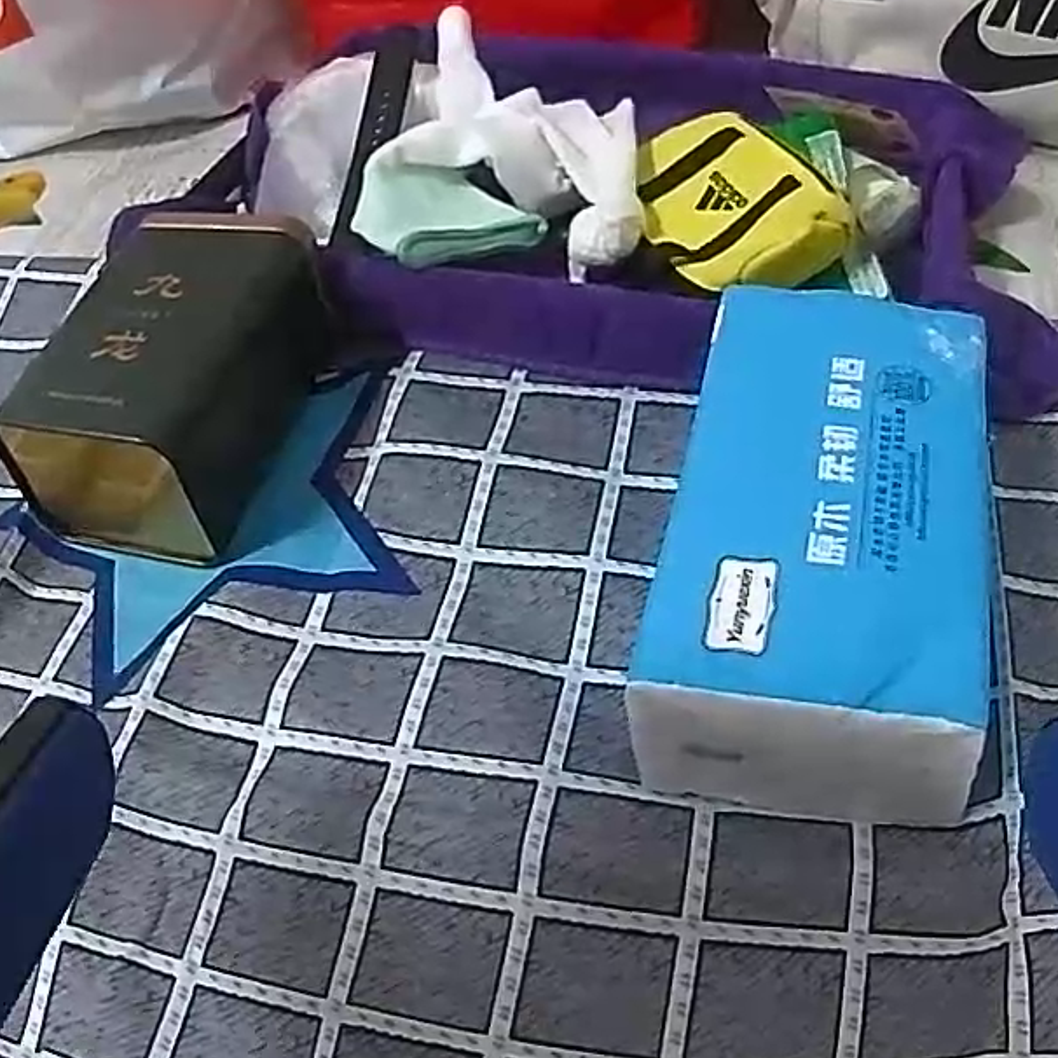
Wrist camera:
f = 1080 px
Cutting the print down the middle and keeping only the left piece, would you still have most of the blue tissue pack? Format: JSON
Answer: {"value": "no"}
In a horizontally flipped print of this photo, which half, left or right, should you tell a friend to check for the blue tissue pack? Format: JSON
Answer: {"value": "left"}
